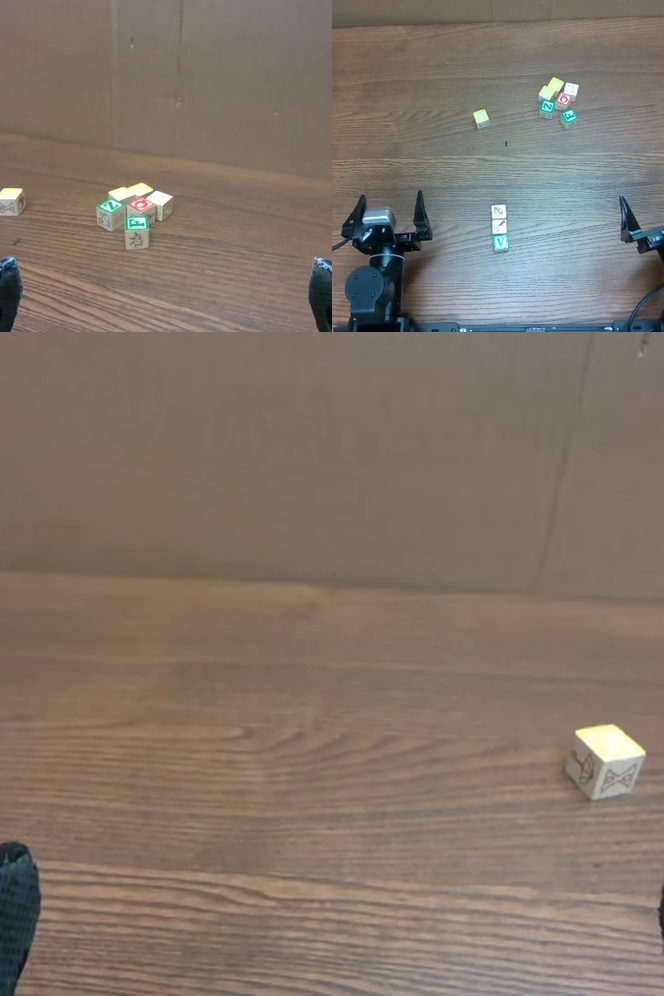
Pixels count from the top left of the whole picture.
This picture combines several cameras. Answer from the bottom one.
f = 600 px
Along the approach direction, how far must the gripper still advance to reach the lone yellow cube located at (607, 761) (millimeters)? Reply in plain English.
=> 203 millimetres from the fingertips.
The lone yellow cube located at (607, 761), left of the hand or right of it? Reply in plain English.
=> Easy: right.
